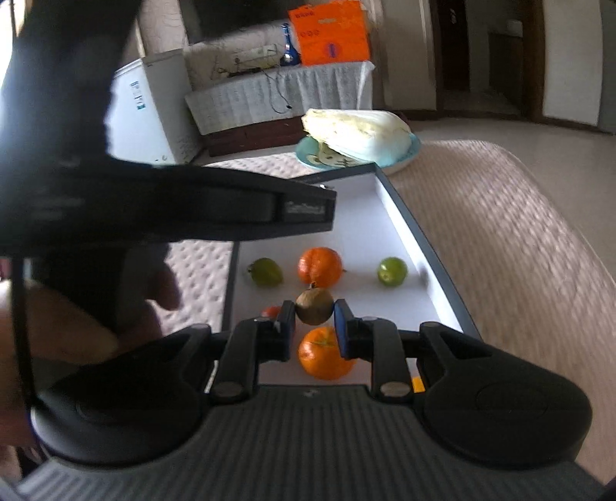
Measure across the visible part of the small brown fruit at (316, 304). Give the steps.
Physical size ≈ 1.9 cm
Endpoints: (300, 320), (329, 292)
Apparent size = √((329 - 300)² + (320 - 292)²) = 40 px
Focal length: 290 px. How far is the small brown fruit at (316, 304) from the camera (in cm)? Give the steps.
Distance from the camera = focal length × physical size / apparent size = 290 × 1.9 / 40 = 13.8 cm
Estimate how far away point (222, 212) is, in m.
0.082
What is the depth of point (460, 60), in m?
2.390
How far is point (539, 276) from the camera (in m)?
0.217
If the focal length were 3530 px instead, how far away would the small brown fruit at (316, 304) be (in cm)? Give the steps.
Distance from the camera = focal length × physical size / apparent size = 3530 × 1.9 / 40 = 167.7 cm
